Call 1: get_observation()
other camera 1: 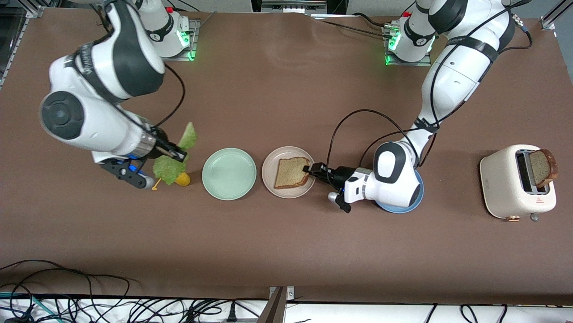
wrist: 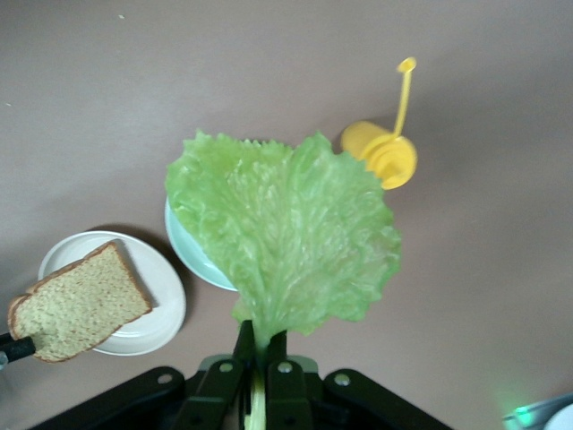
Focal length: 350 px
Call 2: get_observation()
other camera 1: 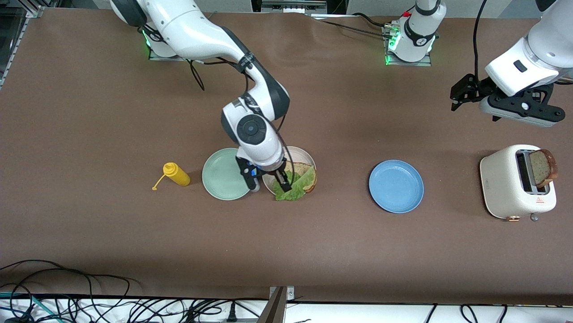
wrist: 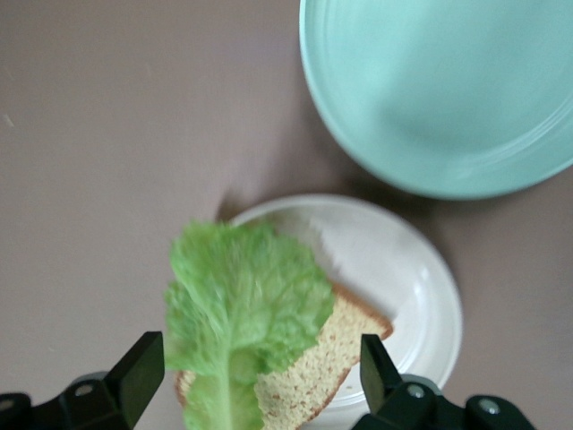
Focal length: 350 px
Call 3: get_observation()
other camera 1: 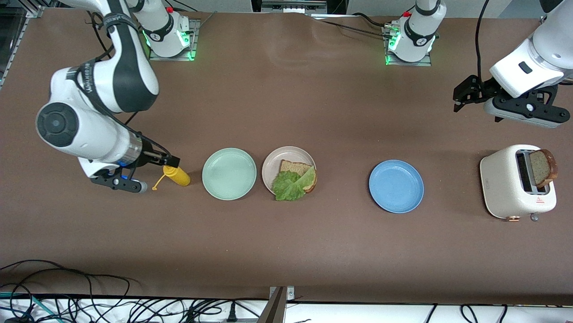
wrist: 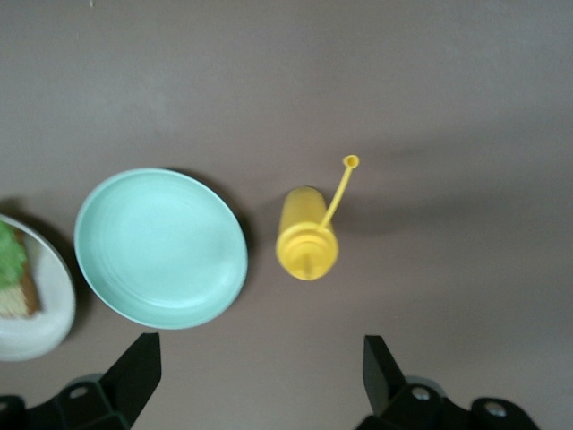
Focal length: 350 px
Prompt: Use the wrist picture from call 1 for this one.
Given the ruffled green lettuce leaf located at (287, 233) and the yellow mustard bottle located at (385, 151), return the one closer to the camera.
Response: The ruffled green lettuce leaf

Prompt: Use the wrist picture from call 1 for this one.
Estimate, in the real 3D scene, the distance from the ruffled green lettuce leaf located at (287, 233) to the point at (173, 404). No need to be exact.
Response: Around 7 centimeters

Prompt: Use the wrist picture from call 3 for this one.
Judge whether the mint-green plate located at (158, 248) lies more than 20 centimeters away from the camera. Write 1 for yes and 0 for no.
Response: 1

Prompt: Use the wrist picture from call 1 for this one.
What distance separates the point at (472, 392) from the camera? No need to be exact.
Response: Around 56 centimeters

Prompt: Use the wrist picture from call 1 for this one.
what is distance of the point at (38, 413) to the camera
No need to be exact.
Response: Around 58 centimeters

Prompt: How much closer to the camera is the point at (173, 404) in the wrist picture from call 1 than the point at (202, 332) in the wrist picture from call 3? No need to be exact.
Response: 35 centimeters

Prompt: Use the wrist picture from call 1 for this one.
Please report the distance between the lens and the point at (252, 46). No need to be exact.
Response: Around 39 centimeters

